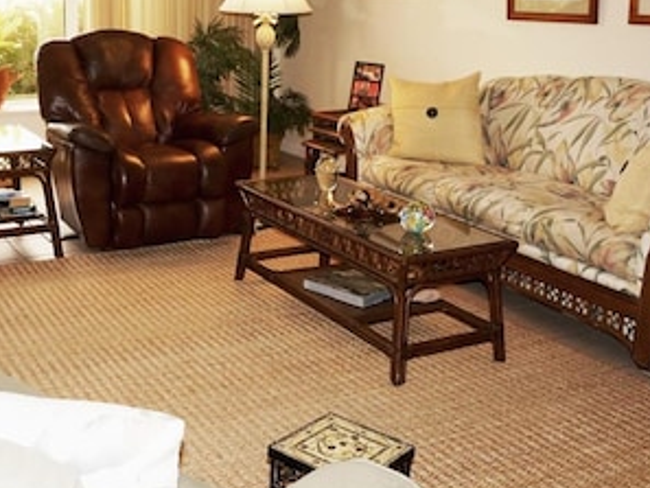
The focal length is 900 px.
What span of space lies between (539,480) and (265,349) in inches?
45.9

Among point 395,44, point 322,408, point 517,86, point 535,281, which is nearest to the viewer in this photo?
point 322,408

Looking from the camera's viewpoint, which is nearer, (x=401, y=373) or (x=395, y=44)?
(x=401, y=373)

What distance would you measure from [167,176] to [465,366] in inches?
73.6

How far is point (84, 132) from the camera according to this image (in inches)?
172

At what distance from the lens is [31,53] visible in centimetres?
658

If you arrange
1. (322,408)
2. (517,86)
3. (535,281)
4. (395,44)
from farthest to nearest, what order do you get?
(395,44), (517,86), (535,281), (322,408)

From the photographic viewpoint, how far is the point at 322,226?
3539 millimetres

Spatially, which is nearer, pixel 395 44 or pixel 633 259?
pixel 633 259

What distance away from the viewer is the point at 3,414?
1217 millimetres

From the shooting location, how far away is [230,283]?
13.8 ft

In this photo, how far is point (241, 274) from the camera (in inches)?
167

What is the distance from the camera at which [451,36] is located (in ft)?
18.2

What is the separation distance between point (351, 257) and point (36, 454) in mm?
2406

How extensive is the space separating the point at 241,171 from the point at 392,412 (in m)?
2.12

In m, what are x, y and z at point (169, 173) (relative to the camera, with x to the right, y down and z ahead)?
(-0.80, -0.36, 4.54)

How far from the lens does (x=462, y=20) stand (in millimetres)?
5445

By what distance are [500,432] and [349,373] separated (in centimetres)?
59

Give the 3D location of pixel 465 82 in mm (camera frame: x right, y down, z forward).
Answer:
(720, -850, 4791)

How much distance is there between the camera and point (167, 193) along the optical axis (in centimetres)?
458

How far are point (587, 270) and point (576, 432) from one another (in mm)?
789

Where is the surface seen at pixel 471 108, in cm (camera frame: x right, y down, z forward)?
(74, -71, 475)

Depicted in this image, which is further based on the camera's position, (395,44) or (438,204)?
(395,44)
